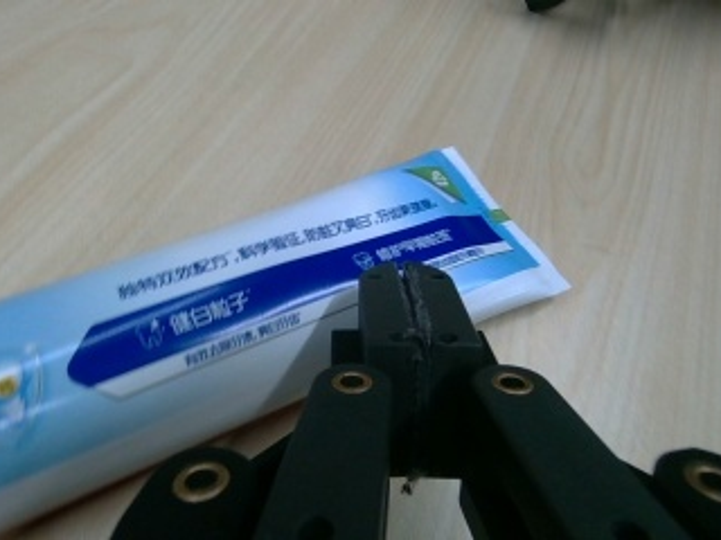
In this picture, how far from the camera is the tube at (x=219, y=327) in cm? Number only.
10.8
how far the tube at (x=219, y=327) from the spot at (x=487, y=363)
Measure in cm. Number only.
5.9
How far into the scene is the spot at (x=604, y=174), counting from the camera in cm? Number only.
17.4
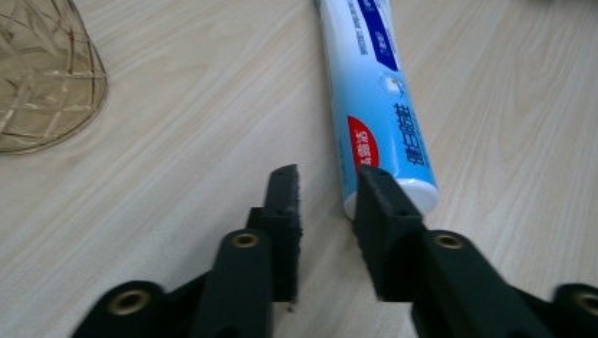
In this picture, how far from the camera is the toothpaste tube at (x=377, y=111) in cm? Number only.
13.4
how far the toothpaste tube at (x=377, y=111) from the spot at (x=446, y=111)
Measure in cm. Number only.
7.6
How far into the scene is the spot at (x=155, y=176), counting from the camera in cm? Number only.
14.3
